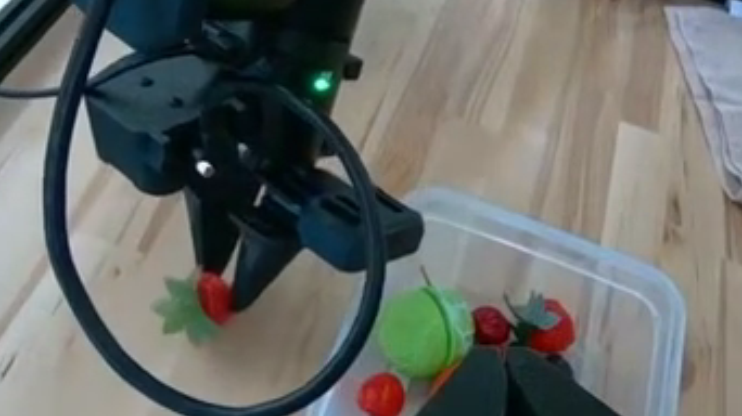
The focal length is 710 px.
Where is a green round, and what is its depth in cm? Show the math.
Position in the image: (426, 326)
Edges: (382, 354), (467, 305)
Apparent size = sqrt((467 - 382)^2 + (354 - 305)^2) = 98 px
Real size: about 5.5 cm
Distance from the camera = focal length * real size / apparent size = 710 * 5.5 / 98 = 39.8 cm
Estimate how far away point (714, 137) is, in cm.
56.5
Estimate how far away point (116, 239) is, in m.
0.40
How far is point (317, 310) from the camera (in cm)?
41.0
